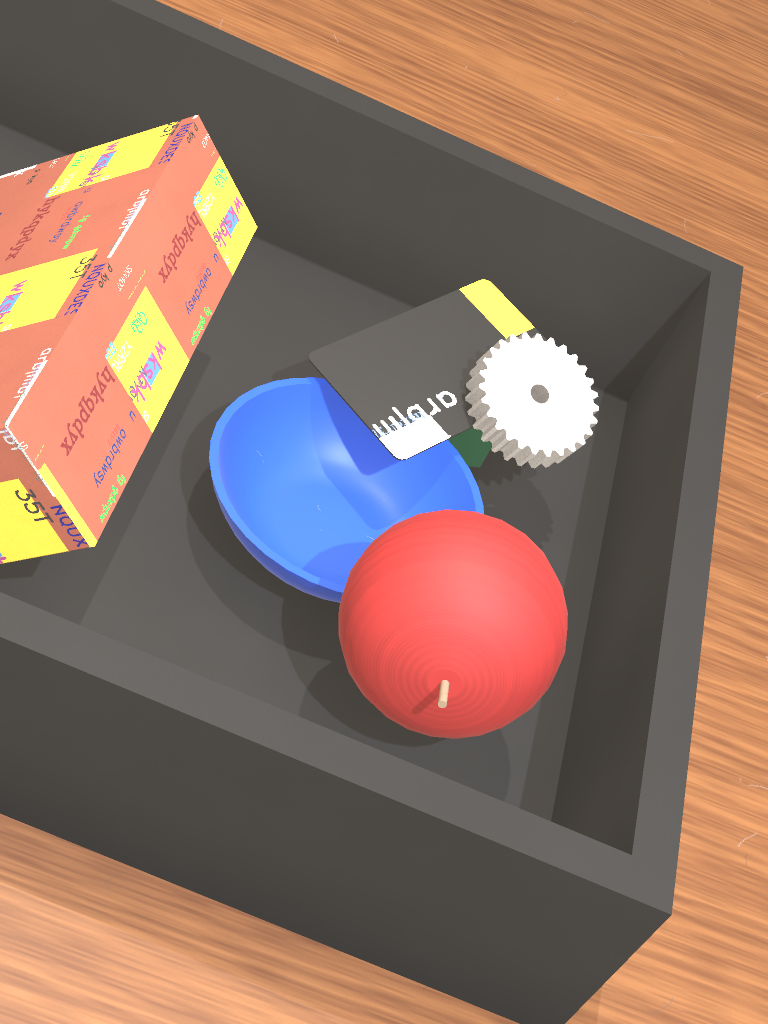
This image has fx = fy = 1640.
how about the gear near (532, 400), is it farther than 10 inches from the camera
yep
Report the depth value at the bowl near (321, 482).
23 inches
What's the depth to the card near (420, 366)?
23 inches
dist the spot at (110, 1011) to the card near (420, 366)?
10 inches
